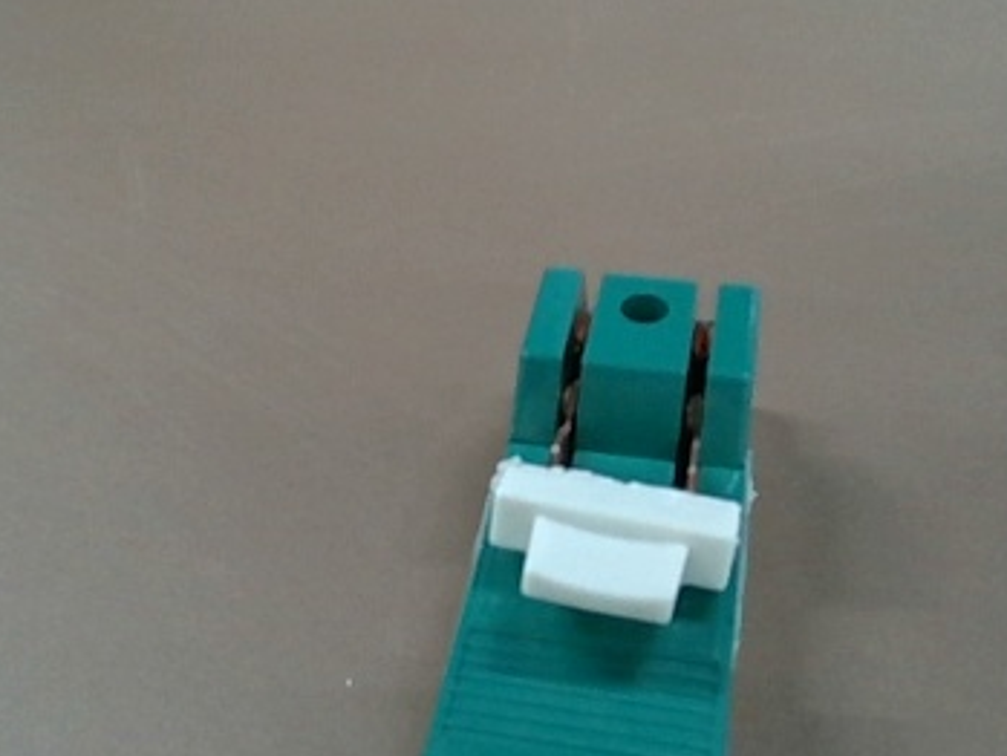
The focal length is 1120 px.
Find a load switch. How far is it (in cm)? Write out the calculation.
Position in the image: (607, 659)
Edges: (471, 577), (741, 602)
Apparent size = sqrt((741 - 471)^2 + (602 - 577)^2) = 271 px
Real size ≈ 4.3 cm
Distance from the camera = focal length * real size / apparent size = 1120 * 4.3 / 271 = 17.8 cm
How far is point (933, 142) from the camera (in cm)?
33.2
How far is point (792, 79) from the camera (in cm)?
36.4
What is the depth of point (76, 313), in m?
0.288
